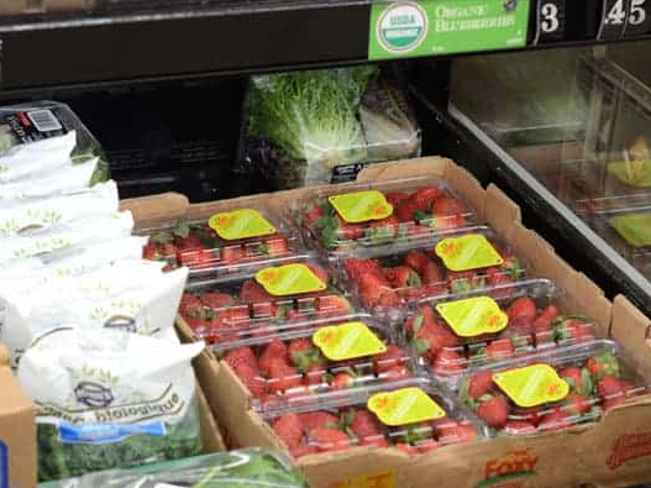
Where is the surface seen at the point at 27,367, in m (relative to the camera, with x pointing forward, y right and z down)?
(1.84, -0.37, 0.15)

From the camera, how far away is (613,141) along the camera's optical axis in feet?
7.95

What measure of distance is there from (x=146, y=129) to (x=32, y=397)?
85 centimetres

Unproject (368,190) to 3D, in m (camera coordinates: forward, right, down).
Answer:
(2.61, 0.08, -0.09)

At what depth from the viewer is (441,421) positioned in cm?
206

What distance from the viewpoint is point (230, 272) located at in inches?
94.1

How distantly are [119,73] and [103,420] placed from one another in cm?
49

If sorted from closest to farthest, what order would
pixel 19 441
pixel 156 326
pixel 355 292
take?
pixel 19 441
pixel 156 326
pixel 355 292

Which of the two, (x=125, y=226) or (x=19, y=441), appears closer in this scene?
(x=19, y=441)

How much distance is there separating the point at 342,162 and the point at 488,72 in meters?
0.30

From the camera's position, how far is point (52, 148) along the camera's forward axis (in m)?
2.32

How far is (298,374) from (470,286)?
382 mm

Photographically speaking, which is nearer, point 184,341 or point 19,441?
point 19,441

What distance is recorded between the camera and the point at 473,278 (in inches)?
94.1

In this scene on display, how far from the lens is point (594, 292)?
232 centimetres

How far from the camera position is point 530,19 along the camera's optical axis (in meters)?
1.76

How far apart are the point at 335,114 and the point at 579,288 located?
23.3 inches

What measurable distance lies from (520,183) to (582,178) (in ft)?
0.38

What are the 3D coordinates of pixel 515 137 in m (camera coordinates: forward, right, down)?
(2.60, 0.33, -0.18)

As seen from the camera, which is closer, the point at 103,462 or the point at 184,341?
the point at 103,462

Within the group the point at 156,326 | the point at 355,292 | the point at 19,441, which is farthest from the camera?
the point at 355,292

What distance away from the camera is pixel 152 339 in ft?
6.28

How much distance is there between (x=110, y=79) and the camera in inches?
63.4
